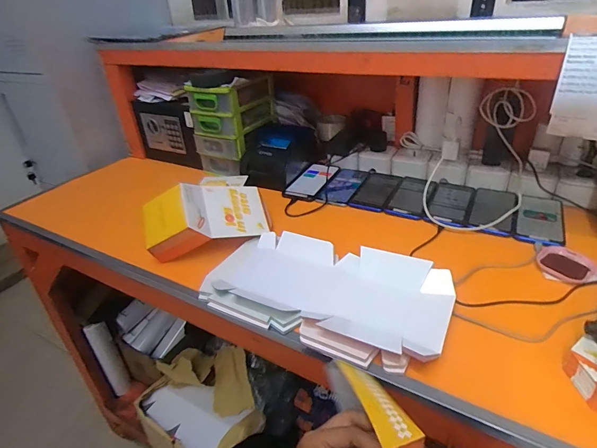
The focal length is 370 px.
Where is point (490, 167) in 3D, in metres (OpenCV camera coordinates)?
(0.401, -0.118, 0.776)

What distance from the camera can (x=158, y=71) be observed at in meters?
1.031

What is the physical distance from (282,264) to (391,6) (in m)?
0.672

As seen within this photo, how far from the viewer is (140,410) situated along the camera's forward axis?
1.038 metres

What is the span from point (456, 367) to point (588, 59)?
0.421 m

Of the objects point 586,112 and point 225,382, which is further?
point 225,382

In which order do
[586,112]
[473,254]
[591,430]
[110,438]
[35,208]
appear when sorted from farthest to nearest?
[110,438], [35,208], [473,254], [586,112], [591,430]

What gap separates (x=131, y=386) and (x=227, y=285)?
970 mm

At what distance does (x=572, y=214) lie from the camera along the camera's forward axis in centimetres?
69.3

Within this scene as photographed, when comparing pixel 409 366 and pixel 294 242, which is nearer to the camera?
pixel 409 366

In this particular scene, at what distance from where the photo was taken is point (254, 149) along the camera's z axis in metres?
0.907

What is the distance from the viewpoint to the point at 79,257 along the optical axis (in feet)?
2.628

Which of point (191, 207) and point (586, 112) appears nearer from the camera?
point (586, 112)

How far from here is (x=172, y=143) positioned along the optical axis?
1010mm

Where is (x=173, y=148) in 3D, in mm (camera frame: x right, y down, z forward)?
(-346, -207, 1025)

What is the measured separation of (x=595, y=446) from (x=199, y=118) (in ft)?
2.990

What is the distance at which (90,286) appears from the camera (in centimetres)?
108.7

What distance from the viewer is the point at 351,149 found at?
93.0cm

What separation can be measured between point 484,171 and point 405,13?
411 millimetres

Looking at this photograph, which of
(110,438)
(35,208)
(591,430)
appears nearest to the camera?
(591,430)

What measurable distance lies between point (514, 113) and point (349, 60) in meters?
0.355

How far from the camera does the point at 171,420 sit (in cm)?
102.9

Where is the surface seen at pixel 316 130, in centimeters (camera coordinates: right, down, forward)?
(4.9, -26.0, 103.3)
